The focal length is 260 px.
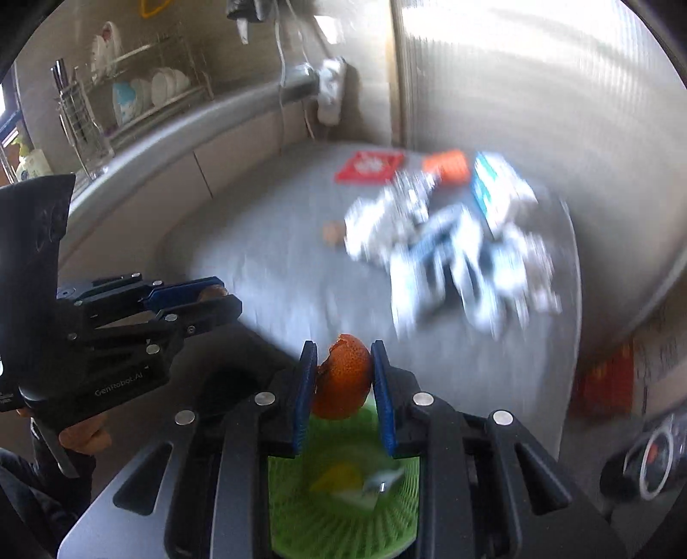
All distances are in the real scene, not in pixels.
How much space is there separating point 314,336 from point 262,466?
0.589 ft

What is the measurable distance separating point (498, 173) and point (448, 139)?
251mm

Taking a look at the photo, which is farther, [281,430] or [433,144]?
[433,144]

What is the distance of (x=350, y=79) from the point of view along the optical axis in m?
0.455

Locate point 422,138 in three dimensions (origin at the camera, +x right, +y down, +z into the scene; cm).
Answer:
(16.6, -30.1, 47.4)

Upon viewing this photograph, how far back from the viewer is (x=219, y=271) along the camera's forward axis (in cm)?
30.2

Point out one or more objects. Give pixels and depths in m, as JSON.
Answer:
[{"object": "curved orange peel fragment", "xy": [344, 381], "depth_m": 0.111}]

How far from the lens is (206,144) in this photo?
0.377 metres

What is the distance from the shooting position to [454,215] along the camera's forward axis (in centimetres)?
23.2

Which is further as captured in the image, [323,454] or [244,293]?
[323,454]

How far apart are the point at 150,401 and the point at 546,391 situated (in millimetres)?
719

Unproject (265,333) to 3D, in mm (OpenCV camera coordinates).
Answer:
(-74, 48, 245)

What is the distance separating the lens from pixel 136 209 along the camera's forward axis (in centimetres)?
31.5

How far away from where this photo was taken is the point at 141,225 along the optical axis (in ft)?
1.089

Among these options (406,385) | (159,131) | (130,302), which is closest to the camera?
(406,385)

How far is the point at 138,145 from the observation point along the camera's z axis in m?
0.331

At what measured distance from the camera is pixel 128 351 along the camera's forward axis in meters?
0.086

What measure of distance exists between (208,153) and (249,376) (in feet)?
1.439
